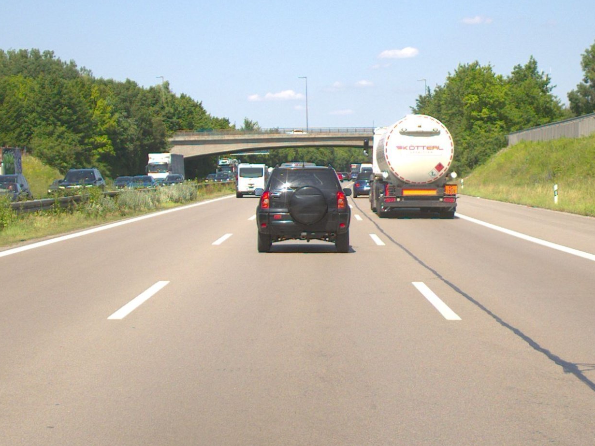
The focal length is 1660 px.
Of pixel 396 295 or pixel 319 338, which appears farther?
pixel 396 295

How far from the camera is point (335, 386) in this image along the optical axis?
38.7ft

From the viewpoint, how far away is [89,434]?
962cm

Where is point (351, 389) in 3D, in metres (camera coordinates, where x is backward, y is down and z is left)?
(-11.63, 1.16, -0.38)

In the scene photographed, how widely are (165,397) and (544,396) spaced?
260 centimetres

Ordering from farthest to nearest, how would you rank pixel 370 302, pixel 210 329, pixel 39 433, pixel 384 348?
pixel 370 302, pixel 210 329, pixel 384 348, pixel 39 433

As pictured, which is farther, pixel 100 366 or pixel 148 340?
pixel 148 340

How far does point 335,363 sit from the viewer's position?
43.2 feet

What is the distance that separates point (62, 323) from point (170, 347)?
2520 millimetres

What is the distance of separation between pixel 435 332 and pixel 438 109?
3770 cm

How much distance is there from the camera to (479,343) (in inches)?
585

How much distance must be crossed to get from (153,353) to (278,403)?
3.32m

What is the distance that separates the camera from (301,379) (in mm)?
12357

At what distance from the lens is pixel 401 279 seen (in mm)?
23934

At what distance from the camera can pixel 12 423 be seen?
10.0m

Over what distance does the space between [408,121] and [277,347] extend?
38702mm

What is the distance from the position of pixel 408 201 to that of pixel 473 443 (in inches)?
1714

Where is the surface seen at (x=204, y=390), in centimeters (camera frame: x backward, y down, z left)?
(-1156, 116, 65)

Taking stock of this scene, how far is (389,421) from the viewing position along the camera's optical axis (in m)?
10.2

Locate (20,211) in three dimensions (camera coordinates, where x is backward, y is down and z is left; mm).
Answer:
(-39640, -262, 6629)

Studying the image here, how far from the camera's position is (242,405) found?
1081 cm

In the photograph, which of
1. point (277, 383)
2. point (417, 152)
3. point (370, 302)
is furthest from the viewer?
point (417, 152)
